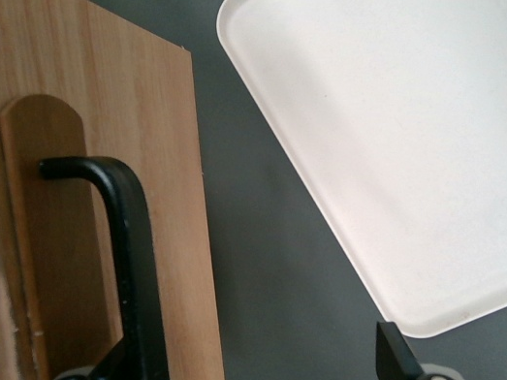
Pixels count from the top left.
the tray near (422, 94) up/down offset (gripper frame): up by 4.9 inches
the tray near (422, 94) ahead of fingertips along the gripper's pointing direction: 7.7 inches
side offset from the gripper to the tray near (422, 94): right by 5.1 inches
